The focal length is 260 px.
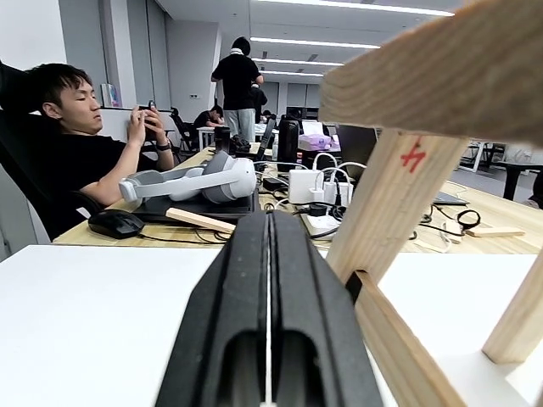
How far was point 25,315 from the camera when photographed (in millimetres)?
273

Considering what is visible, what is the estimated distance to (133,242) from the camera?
0.46 meters

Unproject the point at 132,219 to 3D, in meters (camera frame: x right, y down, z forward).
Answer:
(-0.265, 0.019, 0.499)

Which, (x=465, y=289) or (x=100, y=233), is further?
(x=100, y=233)

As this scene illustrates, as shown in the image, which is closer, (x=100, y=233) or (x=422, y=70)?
(x=422, y=70)

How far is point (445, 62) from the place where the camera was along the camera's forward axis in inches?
2.31

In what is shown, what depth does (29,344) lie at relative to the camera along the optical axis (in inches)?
9.38

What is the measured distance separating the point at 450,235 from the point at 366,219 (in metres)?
0.50

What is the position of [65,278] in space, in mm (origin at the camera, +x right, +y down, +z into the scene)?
(-268, 91, 339)

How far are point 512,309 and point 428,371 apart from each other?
151mm

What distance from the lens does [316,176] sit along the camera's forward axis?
57.4 centimetres

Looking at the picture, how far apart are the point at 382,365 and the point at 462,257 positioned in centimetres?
38.3

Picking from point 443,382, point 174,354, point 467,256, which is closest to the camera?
point 174,354

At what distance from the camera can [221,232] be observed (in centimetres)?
49.9

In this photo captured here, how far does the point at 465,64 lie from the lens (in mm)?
53

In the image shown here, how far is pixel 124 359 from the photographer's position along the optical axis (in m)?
0.23

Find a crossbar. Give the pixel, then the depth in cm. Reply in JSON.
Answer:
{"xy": [407, 357], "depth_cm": 13.6}

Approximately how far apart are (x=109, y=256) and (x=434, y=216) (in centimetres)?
71.4
